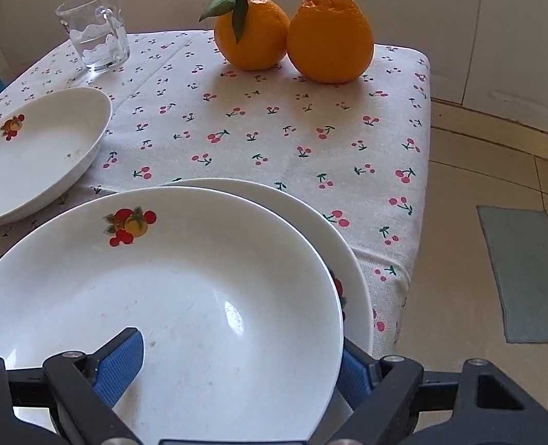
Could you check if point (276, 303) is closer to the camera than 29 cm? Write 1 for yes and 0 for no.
1

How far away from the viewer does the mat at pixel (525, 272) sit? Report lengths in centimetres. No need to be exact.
79 cm

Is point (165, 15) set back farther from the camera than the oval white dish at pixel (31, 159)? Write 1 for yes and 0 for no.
1

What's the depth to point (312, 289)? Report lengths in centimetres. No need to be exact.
14 cm

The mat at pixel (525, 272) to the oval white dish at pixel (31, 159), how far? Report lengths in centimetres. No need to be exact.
99 cm

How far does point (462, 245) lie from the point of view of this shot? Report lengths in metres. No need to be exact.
0.86 m

